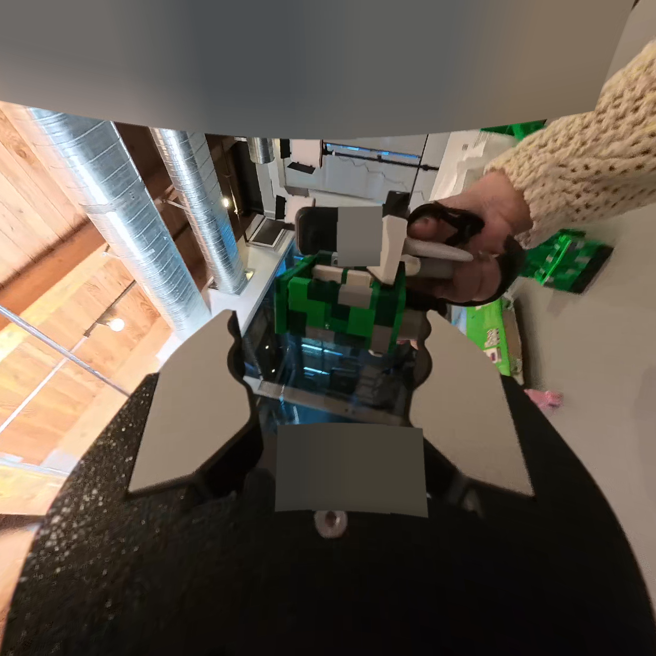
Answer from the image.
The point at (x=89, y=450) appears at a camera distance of 2.6 inches.
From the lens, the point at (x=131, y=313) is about 115.4 inches away.
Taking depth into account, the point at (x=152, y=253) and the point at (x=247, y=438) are 103.8 inches apart.
